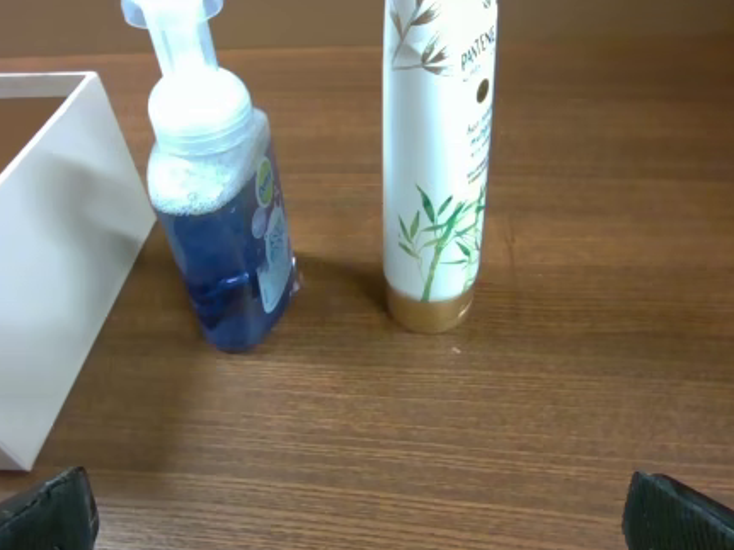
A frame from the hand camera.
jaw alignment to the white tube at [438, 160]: right by 1 inch and up by 1 inch
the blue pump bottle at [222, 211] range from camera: 9 inches
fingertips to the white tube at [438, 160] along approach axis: 6 inches
